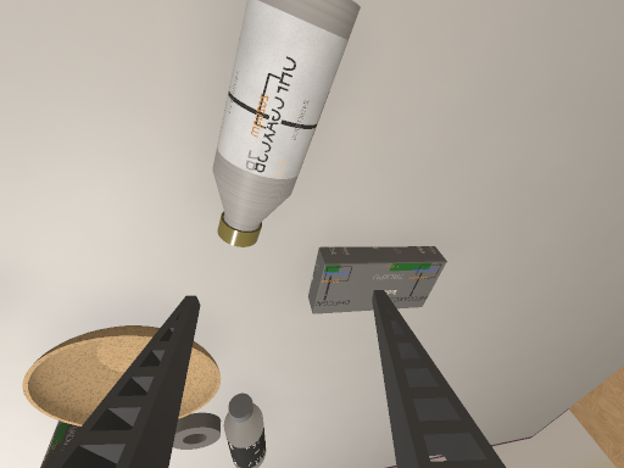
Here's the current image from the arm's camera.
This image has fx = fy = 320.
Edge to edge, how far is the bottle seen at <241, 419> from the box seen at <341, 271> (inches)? 7
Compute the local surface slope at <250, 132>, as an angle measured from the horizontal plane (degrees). 30
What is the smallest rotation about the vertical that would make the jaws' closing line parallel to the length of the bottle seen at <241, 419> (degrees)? 86
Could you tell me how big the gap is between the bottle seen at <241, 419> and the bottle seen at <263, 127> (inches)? 10
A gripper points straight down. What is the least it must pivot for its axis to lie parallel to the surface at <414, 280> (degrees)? 90
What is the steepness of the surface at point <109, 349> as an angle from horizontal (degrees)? 0
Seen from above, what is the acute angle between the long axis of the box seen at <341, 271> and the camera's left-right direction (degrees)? 9
